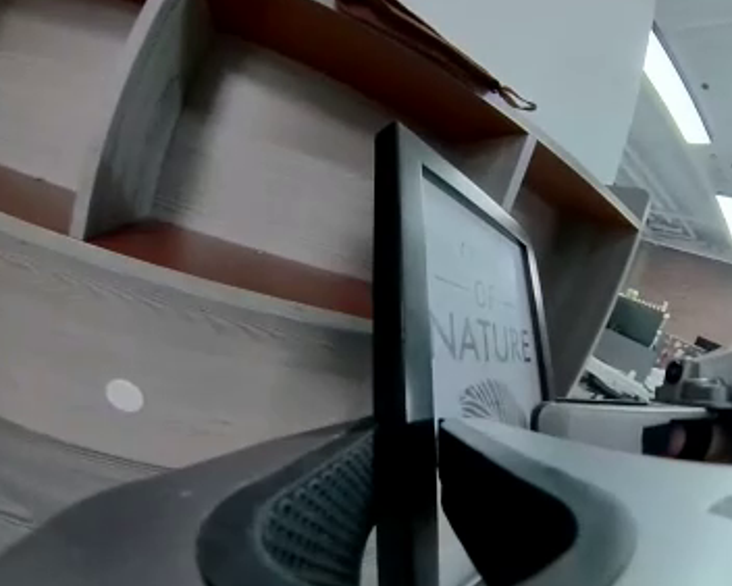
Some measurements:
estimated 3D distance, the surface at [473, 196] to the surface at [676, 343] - 271.7 centimetres
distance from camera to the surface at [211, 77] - 26.6 centimetres
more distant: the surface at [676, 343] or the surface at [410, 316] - The surface at [676, 343]
